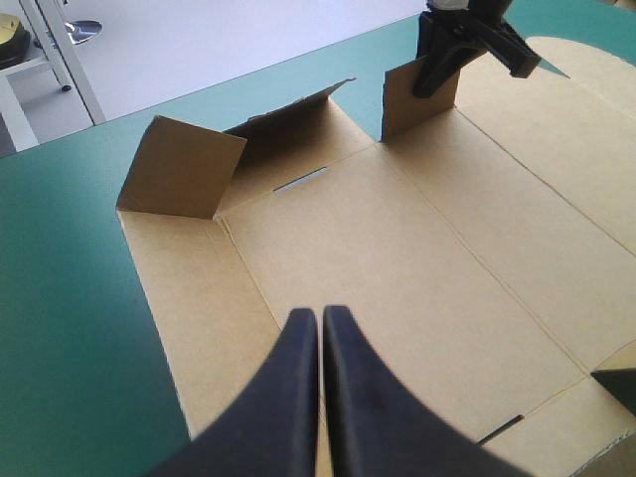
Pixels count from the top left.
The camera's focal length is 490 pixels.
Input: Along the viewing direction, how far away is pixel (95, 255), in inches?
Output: 20.2 in.
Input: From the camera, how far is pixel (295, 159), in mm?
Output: The camera is 562 mm from pixel (295, 159).
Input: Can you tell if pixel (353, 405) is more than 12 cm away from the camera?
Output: No.
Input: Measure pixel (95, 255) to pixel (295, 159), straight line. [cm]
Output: Estimated: 23.6 cm.
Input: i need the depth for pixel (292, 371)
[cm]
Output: The camera is 8.7 cm from pixel (292, 371).
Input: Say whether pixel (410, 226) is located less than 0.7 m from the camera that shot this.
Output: Yes.
